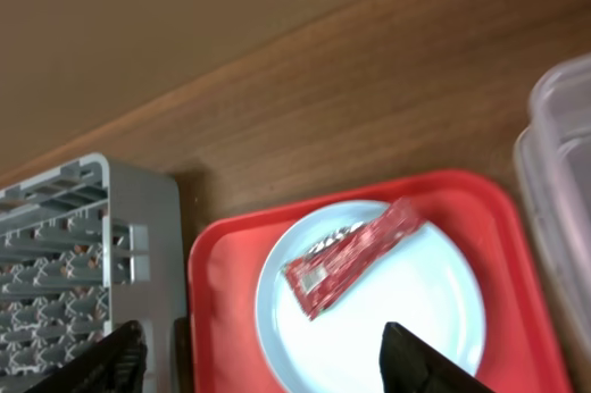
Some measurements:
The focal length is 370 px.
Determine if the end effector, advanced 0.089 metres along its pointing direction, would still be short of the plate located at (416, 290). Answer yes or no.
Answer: Yes
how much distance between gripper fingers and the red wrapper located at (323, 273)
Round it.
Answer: Approximately 23 centimetres.
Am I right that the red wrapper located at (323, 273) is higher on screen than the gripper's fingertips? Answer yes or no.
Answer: Yes.
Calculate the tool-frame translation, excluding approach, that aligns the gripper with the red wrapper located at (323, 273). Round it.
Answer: Right 5 centimetres, then down 12 centimetres.
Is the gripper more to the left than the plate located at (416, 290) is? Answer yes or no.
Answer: Yes
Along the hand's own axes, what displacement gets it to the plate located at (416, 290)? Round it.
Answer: Right 13 centimetres, then down 12 centimetres, then forward 17 centimetres.
